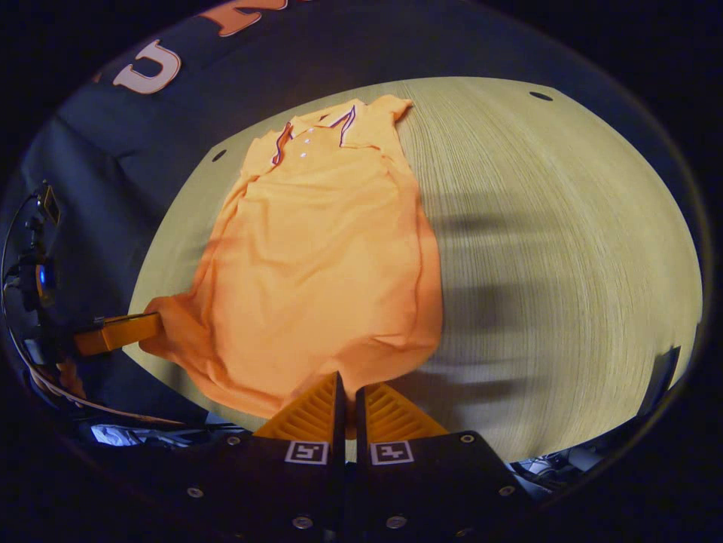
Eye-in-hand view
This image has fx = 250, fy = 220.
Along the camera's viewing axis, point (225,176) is 42cm out.
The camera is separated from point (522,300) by 15cm.
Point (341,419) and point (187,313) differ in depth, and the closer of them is point (341,419).
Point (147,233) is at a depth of 69cm.
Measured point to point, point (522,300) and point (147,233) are 115cm apart.
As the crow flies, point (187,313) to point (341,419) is 24cm.
